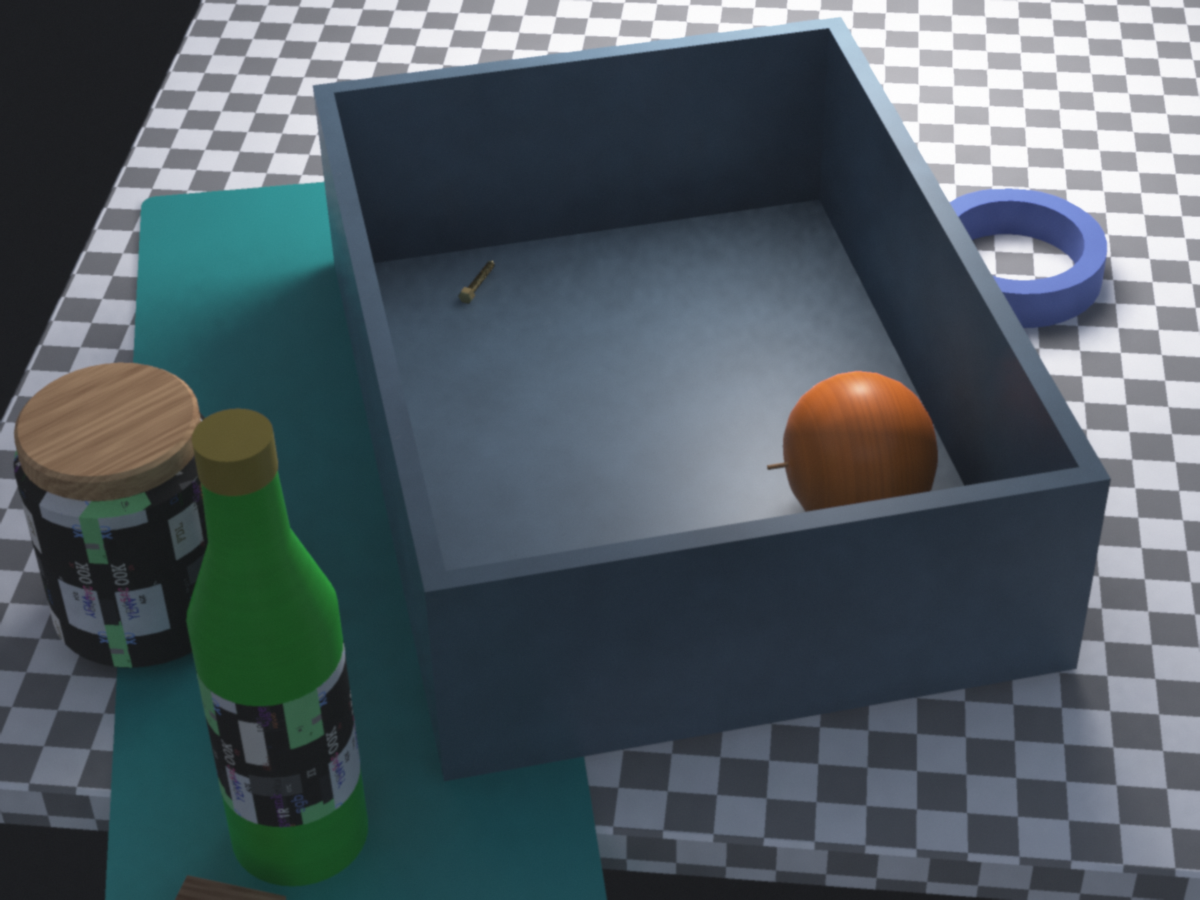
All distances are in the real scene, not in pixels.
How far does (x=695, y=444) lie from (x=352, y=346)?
20.4cm

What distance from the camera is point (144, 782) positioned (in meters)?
0.996

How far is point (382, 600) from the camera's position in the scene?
1.080 m

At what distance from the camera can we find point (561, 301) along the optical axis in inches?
49.24

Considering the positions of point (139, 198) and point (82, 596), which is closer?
point (82, 596)

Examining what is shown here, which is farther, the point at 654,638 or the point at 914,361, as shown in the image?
the point at 914,361

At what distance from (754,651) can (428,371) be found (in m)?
0.307

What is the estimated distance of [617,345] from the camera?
1.220m

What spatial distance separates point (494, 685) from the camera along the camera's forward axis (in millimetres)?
960

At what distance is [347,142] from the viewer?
1.224 metres

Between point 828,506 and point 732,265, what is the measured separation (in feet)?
0.816

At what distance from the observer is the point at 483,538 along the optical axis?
1107 mm

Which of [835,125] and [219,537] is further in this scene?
[835,125]

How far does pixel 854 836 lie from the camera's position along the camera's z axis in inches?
38.10

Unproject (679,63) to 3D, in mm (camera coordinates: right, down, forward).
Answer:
(44, -216, 1237)

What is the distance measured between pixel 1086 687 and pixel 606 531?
24.6 cm

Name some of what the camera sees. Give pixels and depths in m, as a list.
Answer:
- jar [114,509]: 0.978 m

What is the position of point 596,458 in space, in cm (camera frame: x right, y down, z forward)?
(-0.2, 0.4, 115.0)
